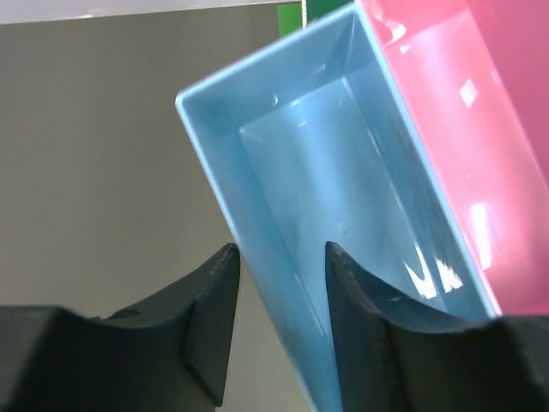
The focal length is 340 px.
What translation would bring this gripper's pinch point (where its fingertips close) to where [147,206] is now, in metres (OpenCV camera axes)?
(-0.117, -0.019, 0.146)

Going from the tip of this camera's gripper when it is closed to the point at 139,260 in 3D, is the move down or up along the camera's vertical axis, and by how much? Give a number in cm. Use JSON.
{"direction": "down", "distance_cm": 2.8}

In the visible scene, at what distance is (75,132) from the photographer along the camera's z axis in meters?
0.30

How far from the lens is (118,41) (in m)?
0.30

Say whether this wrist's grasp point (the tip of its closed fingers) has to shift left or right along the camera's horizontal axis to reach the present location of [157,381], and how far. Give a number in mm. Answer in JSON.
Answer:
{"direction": "left", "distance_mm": 22}

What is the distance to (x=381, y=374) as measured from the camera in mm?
61

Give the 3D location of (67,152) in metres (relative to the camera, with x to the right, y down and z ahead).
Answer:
(-0.194, -0.050, 0.305)

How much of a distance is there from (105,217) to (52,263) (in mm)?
66

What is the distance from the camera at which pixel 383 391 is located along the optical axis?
0.209ft

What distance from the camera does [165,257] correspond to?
0.957ft

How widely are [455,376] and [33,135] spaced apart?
378mm

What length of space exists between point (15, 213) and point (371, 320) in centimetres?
35.9

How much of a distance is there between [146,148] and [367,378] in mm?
281

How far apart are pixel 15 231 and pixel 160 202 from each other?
0.14 metres

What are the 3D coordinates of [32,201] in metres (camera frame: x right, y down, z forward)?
(-0.229, -0.005, 0.307)

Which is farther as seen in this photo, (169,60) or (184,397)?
(169,60)

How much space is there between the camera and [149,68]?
29.9 cm

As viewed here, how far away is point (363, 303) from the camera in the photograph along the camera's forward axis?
8.1cm

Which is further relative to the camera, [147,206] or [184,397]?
[147,206]

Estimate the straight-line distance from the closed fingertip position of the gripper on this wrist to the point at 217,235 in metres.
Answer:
0.15

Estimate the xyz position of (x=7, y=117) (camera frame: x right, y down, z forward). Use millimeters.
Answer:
(-256, -84, 313)

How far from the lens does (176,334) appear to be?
0.198ft

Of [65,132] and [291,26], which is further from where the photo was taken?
[65,132]

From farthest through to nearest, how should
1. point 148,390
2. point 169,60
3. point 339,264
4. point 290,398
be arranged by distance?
point 169,60 → point 290,398 → point 339,264 → point 148,390

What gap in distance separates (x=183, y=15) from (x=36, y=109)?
162 millimetres

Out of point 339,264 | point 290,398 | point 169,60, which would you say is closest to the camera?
point 339,264

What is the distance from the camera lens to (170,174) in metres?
0.29
